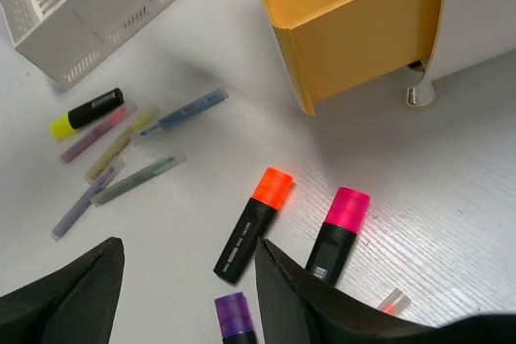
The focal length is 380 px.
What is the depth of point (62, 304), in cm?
8.7
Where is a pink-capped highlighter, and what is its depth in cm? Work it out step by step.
Position in the image: (339, 229)
Edges: (320, 228), (354, 241)
Apparent size = sqrt((354 - 320)^2 + (241 - 228)^2) = 36 px
Actual size ≈ 2.7 cm
Distance from the camera = focal length * actual size / apparent size = 380 * 2.7 / 36 = 28.5 cm
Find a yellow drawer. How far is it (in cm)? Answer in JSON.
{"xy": [350, 23], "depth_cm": 18.5}
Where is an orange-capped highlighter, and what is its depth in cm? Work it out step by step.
Position in the image: (270, 194)
Edges: (222, 278), (283, 172)
Apparent size = sqrt((283 - 222)^2 + (278 - 172)^2) = 122 px
Actual size ≈ 10.6 cm
Distance from the camera = focal length * actual size / apparent size = 380 * 10.6 / 122 = 33.0 cm
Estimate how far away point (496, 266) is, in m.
0.256
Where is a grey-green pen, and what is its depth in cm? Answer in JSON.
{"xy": [166, 163], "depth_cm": 40.1}
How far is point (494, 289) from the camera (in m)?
0.252
